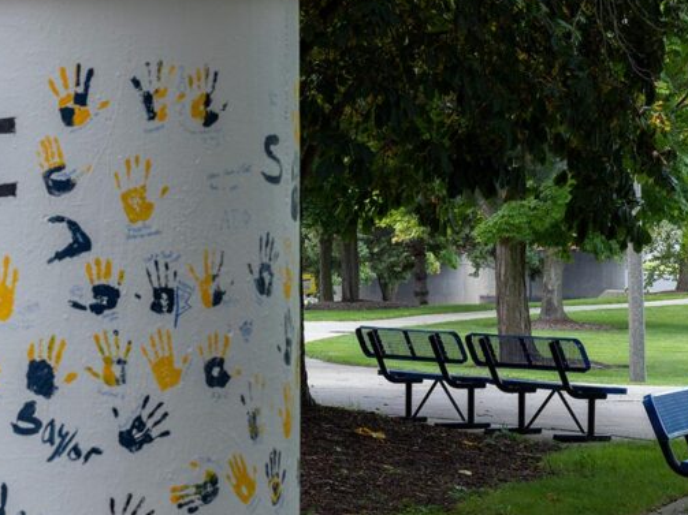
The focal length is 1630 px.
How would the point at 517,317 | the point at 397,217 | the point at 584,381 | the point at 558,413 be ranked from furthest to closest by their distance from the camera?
the point at 397,217 → the point at 517,317 → the point at 584,381 → the point at 558,413

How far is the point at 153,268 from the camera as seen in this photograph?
257cm

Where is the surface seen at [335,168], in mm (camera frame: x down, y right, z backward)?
(-590, -54, -10844)

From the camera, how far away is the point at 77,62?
2515 mm

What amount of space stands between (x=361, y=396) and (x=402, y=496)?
828cm

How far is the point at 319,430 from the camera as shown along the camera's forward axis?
13.8m

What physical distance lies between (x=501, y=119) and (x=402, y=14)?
4.28 feet

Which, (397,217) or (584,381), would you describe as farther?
(397,217)

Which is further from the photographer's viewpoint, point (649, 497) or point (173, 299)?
point (649, 497)

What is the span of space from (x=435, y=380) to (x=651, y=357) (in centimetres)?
1542

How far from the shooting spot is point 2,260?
2539 millimetres

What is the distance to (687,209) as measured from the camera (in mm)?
22133

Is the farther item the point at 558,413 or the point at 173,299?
the point at 558,413

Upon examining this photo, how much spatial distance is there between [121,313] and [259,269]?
26cm

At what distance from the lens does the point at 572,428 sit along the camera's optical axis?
1593 centimetres

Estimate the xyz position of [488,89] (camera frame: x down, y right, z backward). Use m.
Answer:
(-1.22, 1.05, -11.86)

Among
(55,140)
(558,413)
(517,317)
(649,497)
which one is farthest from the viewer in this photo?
(517,317)

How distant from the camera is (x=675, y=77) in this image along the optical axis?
20.4 meters

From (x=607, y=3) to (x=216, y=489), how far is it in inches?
345

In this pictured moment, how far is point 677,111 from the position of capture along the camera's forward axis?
2137cm

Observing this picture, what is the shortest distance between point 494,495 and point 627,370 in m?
15.5

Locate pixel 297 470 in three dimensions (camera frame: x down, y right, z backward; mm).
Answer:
(381, -83, -2913)

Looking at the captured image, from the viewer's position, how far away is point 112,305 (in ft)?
8.38
